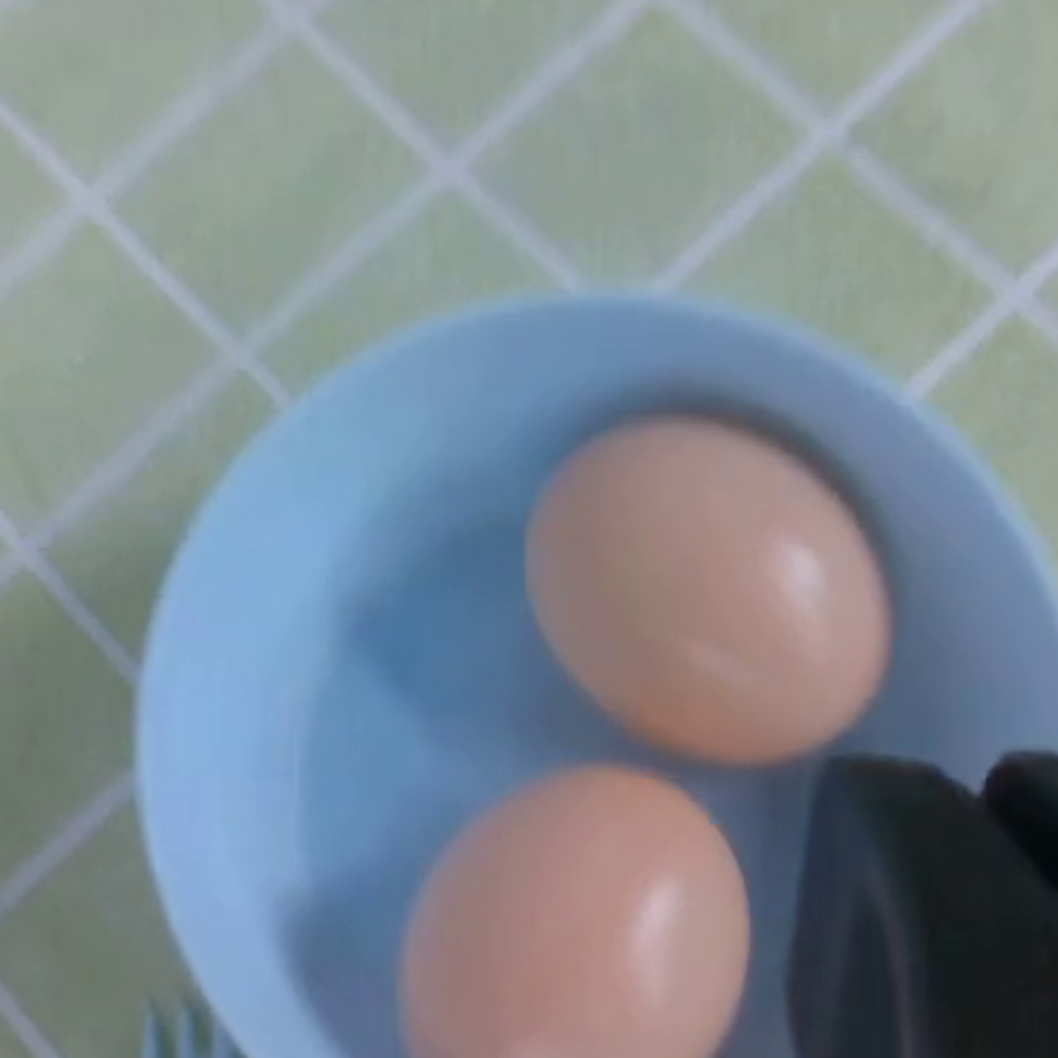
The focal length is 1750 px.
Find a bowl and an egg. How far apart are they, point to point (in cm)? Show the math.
Bowl: at (237, 673), depth ≈ 26.3 cm
Egg: at (707, 586), depth ≈ 23.9 cm
Difference in the image plane ≈ 6.6 cm
Depth difference = 26.3 - 23.9 = 2.4 cm
Total distance = √(difference in the image plane² + depth difference²) = √(6.6² + 2.4²) = 7.0 cm
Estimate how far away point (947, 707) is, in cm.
24.3
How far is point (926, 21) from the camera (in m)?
0.309
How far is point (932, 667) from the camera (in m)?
0.244
